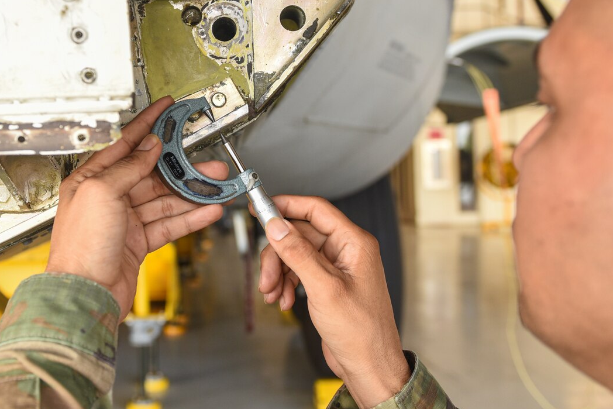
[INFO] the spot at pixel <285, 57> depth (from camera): 681 mm
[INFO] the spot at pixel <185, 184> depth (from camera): 666 mm
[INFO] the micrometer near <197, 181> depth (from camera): 667 mm
